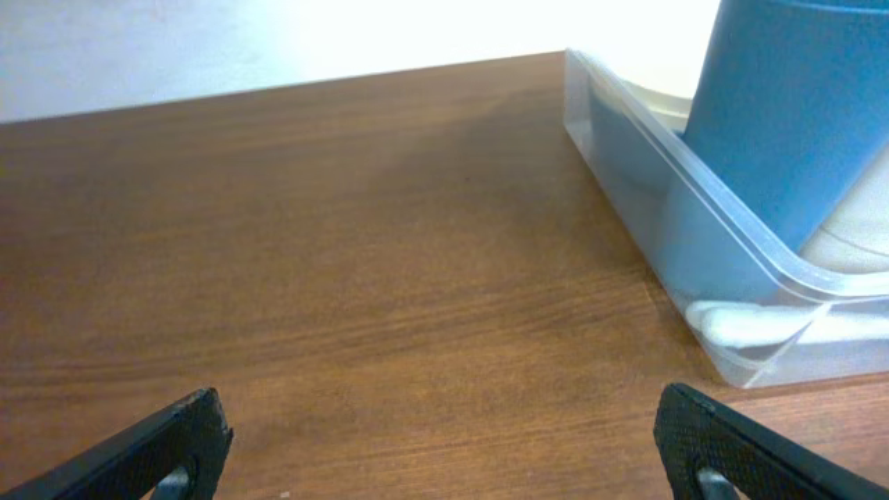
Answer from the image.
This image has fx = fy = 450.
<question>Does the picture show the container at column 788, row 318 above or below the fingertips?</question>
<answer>Above.</answer>
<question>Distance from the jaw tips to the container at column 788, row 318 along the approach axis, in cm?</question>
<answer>8.6 centimeters.</answer>
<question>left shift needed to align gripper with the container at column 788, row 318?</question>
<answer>No.</answer>
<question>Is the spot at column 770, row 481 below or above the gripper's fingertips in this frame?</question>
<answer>Below.</answer>
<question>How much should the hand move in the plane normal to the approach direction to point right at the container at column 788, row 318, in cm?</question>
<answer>Right: 14.5 centimeters, then down: 3.7 centimeters.</answer>
